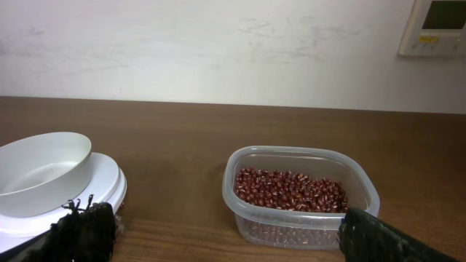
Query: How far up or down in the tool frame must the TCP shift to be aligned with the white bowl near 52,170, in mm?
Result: Down: 112 mm.
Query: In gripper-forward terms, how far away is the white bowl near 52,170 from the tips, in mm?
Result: 196 mm.
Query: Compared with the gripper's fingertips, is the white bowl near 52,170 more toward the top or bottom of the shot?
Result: Top.
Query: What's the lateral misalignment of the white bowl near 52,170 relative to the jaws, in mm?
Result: Left: 246 mm.
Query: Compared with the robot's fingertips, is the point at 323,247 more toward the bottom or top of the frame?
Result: Bottom.
